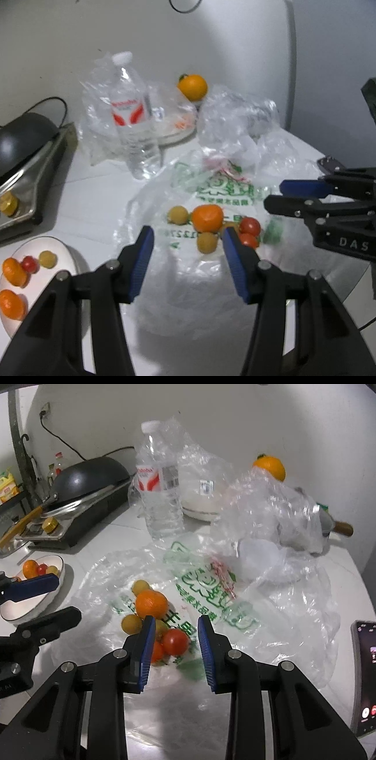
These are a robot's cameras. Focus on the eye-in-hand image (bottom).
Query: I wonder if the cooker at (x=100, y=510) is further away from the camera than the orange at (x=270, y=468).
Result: Yes.
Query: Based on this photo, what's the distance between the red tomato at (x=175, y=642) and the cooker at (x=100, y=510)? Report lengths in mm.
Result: 423 millimetres.
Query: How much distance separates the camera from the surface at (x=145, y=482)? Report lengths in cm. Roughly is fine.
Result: 25 centimetres.
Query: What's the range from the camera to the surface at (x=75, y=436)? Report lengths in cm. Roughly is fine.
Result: 52 centimetres.
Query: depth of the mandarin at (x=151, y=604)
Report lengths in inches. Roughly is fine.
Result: 8 inches.
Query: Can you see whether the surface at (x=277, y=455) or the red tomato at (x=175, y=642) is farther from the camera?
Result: The surface at (x=277, y=455).
